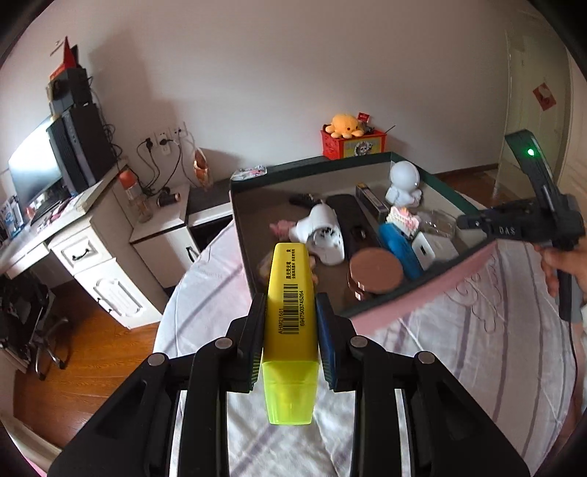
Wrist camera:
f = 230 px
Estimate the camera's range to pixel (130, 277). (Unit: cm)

Maybe 78.8 centimeters.

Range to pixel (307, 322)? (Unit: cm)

Roughly 10.3 centimeters.

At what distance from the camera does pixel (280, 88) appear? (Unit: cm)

Somewhere near 99.8 centimeters.

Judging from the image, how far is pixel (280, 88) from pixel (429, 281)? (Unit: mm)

~1199 millimeters

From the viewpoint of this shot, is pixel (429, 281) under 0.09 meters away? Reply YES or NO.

NO.

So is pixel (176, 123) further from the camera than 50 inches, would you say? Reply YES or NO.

NO.

